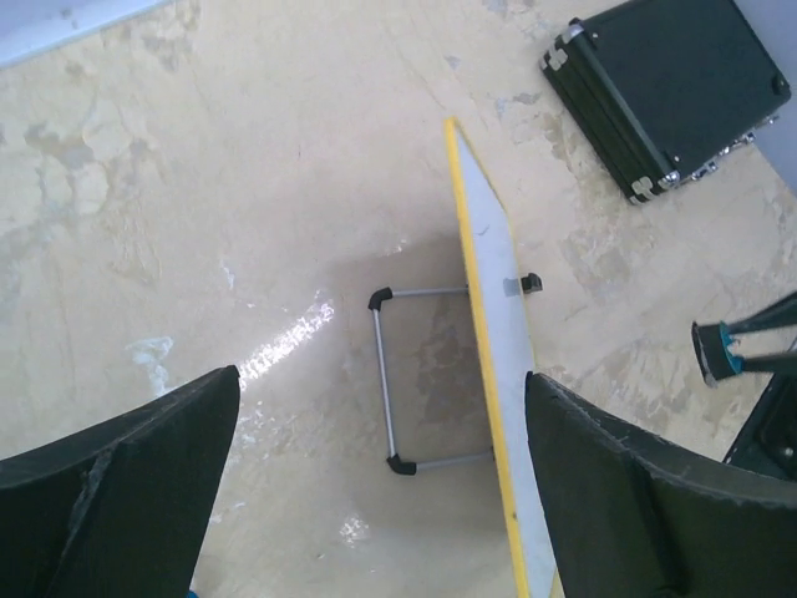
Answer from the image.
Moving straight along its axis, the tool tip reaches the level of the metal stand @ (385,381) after 14.7 cm.
